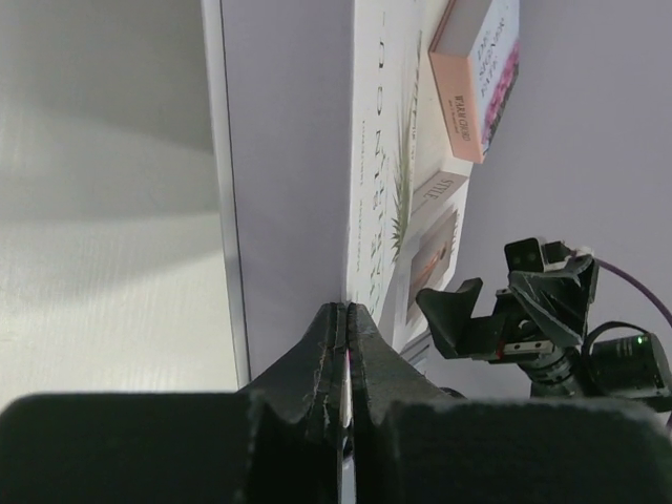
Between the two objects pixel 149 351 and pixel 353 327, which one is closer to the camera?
pixel 353 327

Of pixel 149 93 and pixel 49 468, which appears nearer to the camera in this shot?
pixel 49 468

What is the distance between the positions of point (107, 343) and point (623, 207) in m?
0.78

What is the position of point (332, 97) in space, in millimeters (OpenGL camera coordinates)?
(-1, 40, -118)

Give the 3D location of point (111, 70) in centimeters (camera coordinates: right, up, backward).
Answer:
(-9.4, 7.6, -19.3)

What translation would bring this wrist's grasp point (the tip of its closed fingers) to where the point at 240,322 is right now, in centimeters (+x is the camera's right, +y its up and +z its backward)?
(-3.6, -0.4, -0.6)

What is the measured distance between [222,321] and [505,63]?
0.50 metres

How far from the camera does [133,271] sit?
231 millimetres

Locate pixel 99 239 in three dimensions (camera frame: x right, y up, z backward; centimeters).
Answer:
(-10.8, 0.5, -20.9)

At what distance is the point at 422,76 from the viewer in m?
0.47

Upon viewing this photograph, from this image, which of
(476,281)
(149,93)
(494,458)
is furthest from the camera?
(476,281)

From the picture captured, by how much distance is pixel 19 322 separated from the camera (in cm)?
18.7

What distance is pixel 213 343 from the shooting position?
30.4 centimetres

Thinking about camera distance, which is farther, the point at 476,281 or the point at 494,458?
the point at 476,281

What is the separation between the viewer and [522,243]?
1.604ft

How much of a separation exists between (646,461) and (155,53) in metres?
0.23

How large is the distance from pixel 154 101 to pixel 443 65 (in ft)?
1.15

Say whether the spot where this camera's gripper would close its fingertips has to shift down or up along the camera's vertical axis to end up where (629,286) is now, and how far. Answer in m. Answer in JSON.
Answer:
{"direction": "down", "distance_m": 0.037}

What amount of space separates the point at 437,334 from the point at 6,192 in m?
0.36

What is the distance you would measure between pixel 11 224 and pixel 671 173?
0.84m

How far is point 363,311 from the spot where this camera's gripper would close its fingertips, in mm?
22

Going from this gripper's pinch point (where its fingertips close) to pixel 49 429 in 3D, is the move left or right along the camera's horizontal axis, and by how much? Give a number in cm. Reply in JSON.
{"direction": "left", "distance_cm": 2.3}

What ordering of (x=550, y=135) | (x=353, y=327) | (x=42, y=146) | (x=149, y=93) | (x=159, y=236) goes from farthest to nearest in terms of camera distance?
(x=550, y=135), (x=159, y=236), (x=149, y=93), (x=42, y=146), (x=353, y=327)

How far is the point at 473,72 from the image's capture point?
1.553 feet

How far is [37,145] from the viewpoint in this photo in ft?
0.57

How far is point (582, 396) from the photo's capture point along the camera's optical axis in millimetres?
431

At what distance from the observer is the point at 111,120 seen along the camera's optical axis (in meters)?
0.20
